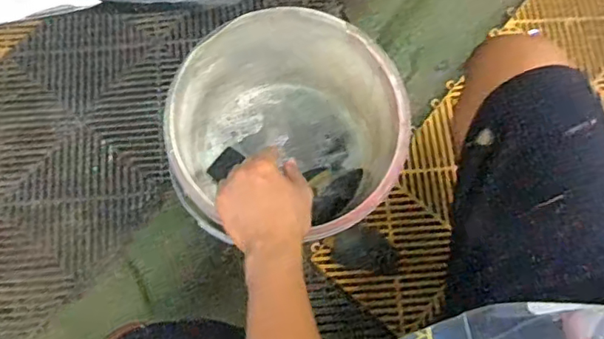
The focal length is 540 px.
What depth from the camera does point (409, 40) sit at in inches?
40.06

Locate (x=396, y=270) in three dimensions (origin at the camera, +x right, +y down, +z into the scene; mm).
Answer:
(156, 167, 913)

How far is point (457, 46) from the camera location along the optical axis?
1.04 m

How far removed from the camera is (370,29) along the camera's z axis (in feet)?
3.36

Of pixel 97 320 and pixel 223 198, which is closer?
pixel 223 198

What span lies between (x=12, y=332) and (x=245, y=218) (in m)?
0.53

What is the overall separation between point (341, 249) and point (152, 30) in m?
0.53

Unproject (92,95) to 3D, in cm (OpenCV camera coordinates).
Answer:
(-37.9, -13.5, 94.9)

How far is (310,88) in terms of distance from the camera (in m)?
0.91

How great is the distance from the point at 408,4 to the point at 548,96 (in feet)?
1.59

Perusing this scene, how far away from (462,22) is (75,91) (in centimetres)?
75.0

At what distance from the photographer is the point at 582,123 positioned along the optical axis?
60.8cm

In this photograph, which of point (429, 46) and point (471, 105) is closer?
point (471, 105)

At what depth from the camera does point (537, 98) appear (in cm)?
62.8

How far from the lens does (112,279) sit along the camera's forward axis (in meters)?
0.90

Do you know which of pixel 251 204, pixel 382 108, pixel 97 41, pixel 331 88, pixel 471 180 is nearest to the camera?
pixel 251 204

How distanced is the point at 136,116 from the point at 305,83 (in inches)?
12.22

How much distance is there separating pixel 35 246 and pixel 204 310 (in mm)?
306

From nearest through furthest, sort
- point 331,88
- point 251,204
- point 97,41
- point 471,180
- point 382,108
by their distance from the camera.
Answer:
point 251,204 < point 471,180 < point 382,108 < point 331,88 < point 97,41

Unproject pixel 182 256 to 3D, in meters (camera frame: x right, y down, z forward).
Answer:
(-0.212, 0.153, 0.953)

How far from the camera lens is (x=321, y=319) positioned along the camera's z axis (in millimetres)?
888

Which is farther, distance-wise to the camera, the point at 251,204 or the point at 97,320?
the point at 97,320

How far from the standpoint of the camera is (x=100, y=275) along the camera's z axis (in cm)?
90.1
